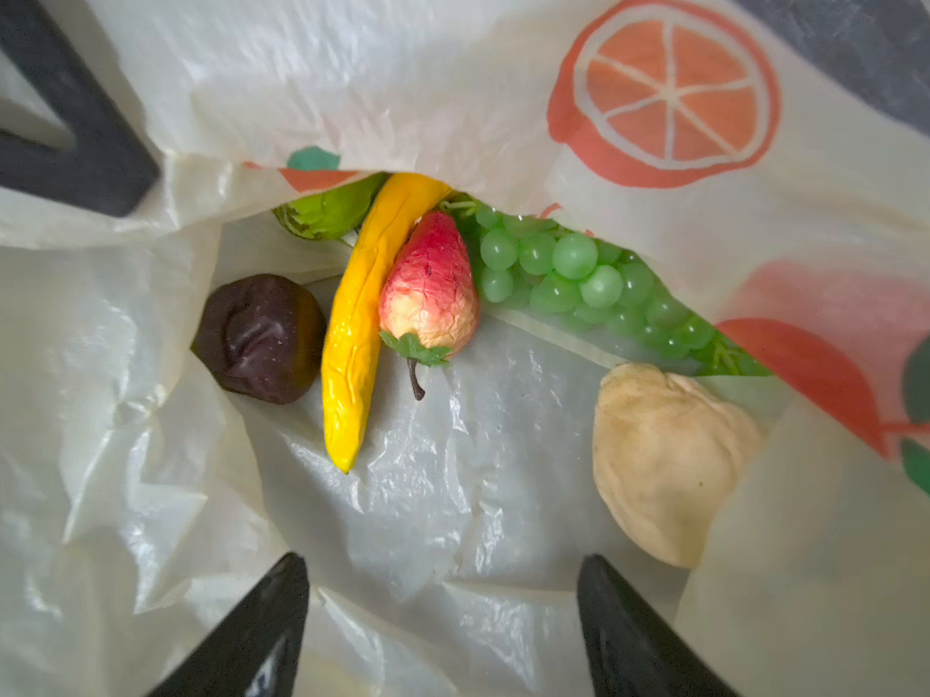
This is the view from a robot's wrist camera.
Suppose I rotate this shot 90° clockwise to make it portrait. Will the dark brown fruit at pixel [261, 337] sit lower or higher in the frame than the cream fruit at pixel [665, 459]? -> higher
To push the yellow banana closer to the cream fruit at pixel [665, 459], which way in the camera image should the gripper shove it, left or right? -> right
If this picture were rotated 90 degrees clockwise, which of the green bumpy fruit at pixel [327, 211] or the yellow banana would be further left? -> the yellow banana
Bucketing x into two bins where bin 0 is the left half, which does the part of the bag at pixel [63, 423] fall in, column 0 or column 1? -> column 0
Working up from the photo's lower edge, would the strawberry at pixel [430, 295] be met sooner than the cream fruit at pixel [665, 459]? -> no
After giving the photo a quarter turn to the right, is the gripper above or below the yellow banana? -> below
